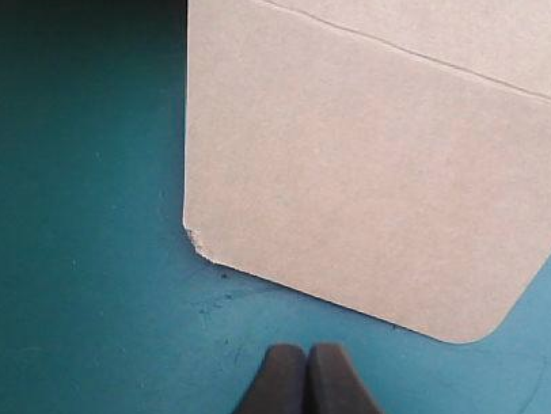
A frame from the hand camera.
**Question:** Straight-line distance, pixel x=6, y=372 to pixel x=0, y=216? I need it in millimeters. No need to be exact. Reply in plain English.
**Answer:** The distance separating pixel x=6, y=372 and pixel x=0, y=216 is roughly 58 millimeters.

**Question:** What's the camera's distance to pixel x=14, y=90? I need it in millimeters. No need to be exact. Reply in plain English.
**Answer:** Looking through the camera, pixel x=14, y=90 is about 266 millimeters away.

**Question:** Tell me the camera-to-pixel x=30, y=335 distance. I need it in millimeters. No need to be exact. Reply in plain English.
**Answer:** Pixel x=30, y=335 has a depth from the camera of 249 millimeters.

